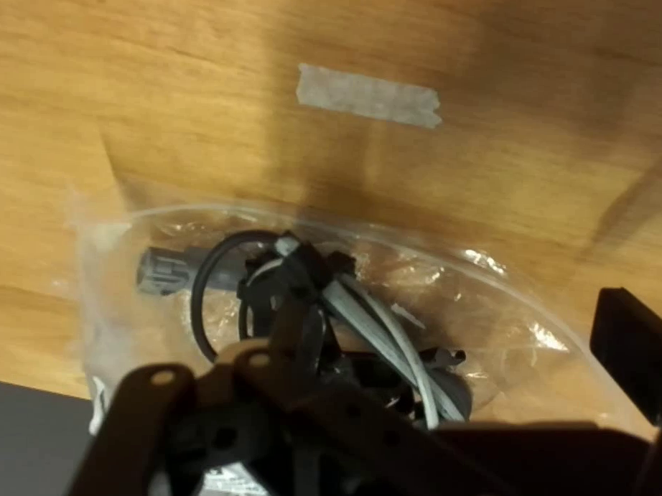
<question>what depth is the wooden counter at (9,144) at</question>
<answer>18.3 centimetres.</answer>
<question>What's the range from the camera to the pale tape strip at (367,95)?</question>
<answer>14.5 centimetres.</answer>
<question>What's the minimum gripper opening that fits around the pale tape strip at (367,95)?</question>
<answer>1.2 centimetres.</answer>
